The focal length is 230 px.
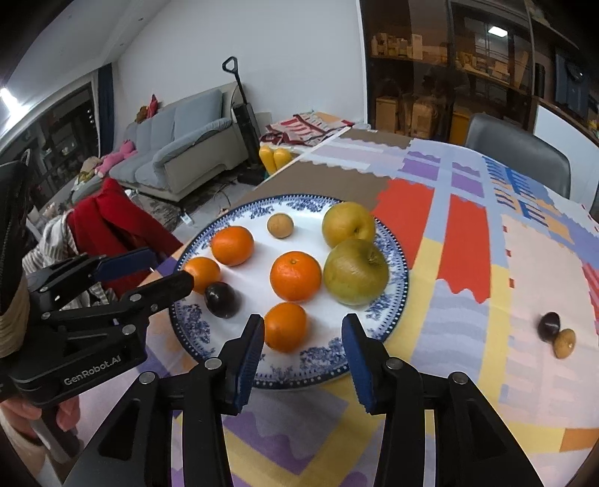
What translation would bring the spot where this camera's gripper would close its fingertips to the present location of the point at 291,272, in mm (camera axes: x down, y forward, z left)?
(-26, 35, 10)

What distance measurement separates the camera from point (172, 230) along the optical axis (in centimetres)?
156.4

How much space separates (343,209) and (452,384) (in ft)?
0.51

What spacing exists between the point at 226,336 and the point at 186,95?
277.3 centimetres

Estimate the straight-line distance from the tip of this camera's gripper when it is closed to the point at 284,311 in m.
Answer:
0.02

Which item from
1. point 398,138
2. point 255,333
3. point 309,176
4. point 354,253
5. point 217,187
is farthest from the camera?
point 217,187

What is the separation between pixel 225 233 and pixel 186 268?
47 millimetres

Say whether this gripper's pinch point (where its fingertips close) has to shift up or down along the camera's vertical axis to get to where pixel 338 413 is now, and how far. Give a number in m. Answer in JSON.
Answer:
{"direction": "down", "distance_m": 0.063}

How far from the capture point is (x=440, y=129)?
35.19 inches

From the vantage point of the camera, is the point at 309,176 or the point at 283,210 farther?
the point at 309,176

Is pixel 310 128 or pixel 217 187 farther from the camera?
pixel 217 187

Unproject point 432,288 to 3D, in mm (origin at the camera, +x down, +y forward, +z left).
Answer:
(27, 178, -113)

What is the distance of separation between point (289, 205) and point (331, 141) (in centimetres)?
27.1

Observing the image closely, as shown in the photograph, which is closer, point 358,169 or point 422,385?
point 422,385

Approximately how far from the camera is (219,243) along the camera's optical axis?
0.638 feet

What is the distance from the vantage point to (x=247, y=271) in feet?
0.69

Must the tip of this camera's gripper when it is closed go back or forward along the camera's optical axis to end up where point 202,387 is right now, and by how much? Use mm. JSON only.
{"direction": "back", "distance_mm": 67}

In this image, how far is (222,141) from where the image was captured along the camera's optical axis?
5.322ft

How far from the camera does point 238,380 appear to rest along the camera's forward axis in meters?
0.07

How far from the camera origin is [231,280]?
0.20 m

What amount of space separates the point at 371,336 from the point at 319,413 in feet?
0.20

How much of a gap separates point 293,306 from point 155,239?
1.092 ft

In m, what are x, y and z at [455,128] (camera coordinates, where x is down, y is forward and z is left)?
(-0.604, 0.777, -0.710)

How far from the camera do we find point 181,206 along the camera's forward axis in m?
1.66

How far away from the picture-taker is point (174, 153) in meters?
1.29

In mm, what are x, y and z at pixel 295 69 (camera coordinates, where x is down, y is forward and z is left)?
(-1325, 1217, 57)

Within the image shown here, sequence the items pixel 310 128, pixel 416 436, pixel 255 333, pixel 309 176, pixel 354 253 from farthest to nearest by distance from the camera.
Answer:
pixel 310 128 → pixel 309 176 → pixel 354 253 → pixel 255 333 → pixel 416 436
